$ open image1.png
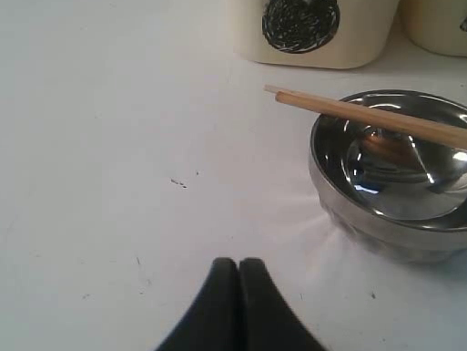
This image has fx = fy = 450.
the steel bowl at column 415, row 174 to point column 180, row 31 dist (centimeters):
32.1
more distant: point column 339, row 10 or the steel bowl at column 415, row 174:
point column 339, row 10
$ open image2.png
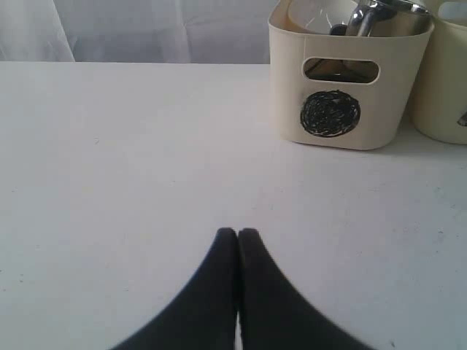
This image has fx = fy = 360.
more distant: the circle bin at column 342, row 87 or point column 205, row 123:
point column 205, row 123
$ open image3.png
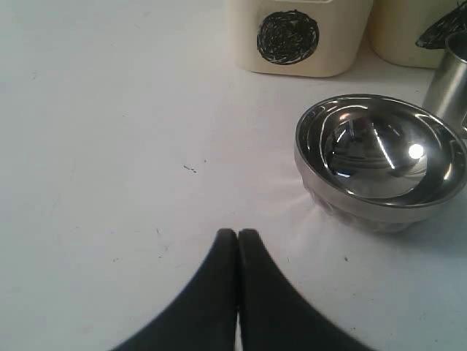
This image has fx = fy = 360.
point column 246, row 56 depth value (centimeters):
42.0
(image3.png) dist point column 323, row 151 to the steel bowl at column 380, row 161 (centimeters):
4.3
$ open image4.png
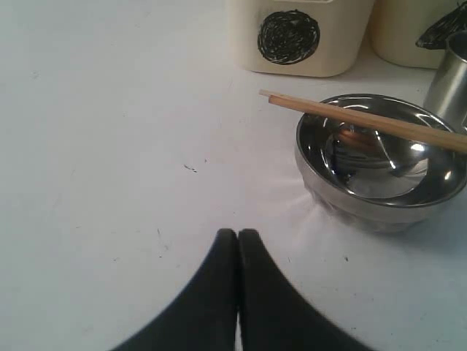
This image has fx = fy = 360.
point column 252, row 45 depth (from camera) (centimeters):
40.6
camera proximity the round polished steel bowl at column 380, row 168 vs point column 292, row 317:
point column 292, row 317
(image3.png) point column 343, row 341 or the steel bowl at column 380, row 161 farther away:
steel bowl at column 380, row 161
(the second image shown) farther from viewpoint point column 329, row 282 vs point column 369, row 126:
point column 369, row 126
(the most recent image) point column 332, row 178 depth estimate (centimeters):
26.9
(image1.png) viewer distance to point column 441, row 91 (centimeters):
40.7
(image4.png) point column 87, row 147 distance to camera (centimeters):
35.0
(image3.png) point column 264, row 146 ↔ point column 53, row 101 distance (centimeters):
24.5
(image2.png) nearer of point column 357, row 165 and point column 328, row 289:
point column 328, row 289
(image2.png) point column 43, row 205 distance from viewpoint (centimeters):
38.4
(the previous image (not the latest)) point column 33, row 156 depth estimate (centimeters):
34.1
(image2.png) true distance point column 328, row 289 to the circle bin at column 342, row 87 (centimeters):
21.4
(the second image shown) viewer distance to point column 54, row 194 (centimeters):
39.8
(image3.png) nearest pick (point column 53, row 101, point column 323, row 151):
point column 323, row 151
